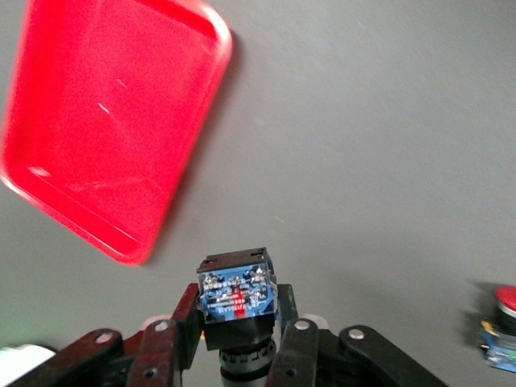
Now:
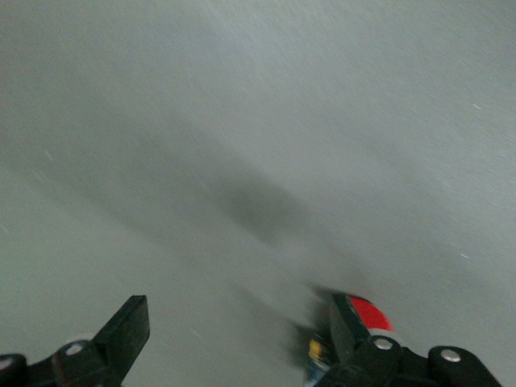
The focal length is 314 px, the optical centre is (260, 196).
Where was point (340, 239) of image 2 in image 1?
[490, 247]
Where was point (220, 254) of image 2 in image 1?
[403, 268]
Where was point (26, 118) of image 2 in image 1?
[265, 198]
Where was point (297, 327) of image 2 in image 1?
[465, 314]
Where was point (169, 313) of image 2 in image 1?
[366, 316]
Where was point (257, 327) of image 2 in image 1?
[435, 318]
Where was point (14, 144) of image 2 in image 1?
[256, 215]
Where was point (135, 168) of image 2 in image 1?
[341, 220]
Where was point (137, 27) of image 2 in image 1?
[343, 138]
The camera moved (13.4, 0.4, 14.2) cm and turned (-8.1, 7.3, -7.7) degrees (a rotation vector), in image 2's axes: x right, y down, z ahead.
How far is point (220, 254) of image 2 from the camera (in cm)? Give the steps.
Same point in image 1: (403, 268)
Lens distortion: small
With the camera's turn undone = (403, 268) rotated by (8.1, -7.3, 7.7) degrees = (347, 235)
Parallax in x = 347 − 220 = 127 px
Pixels from centre = 347 − 260 = 87 px
Depth = (focal length × move right − pixels from centre × move ahead) ÷ parallax = (314 × 13.4 − 87 × 14.2) ÷ 127 = (4207.6 − 1235.4) ÷ 127 = 2972.2 ÷ 127 = 23.4 cm
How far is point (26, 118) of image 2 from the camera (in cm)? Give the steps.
Same point in image 1: (265, 198)
Lens distortion: small
With the camera's turn undone = (265, 198) rotated by (8.1, -7.3, 7.7) degrees = (227, 151)
Parallax in x = 227 − 26 = 201 px
Pixels from centre = 227 − 260 = -33 px
Depth = (focal length × move right − pixels from centre × move ahead) ÷ parallax = (314 × 13.4 − (-33) × 14.2) ÷ 201 = (4207.6 − (-468.6)) ÷ 201 = 4676.2 ÷ 201 = 23.3 cm
